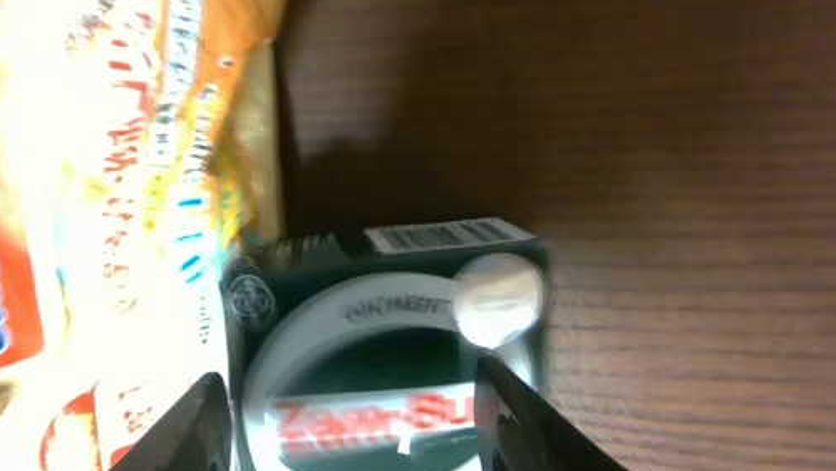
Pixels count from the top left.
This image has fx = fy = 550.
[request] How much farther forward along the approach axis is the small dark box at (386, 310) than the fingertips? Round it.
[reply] 0.01 m
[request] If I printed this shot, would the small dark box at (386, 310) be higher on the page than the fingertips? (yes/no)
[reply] yes
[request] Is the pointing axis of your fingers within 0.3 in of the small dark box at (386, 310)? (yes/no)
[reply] no
